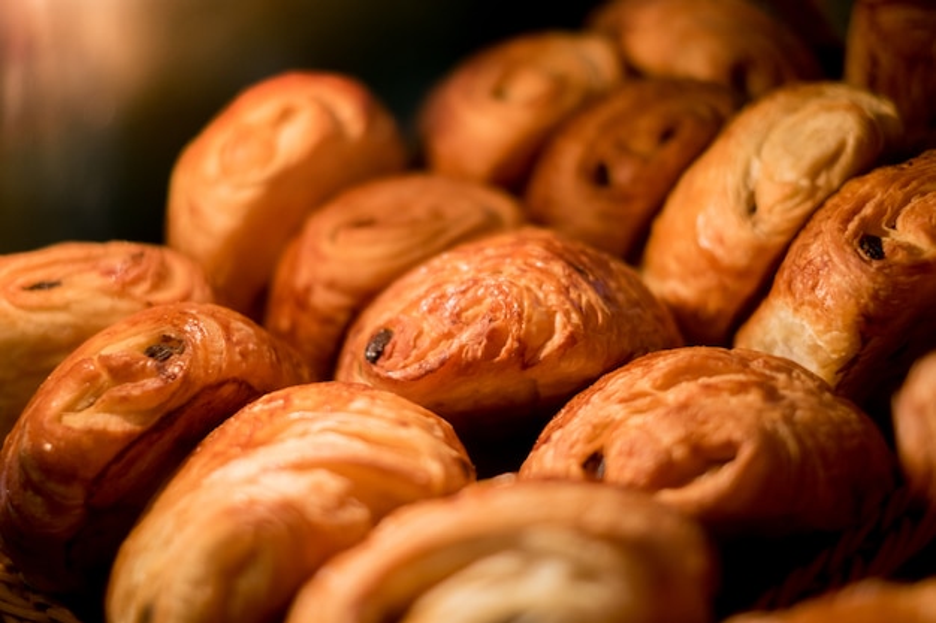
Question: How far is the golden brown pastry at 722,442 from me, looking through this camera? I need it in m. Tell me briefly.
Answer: About 0.348 m from the camera.

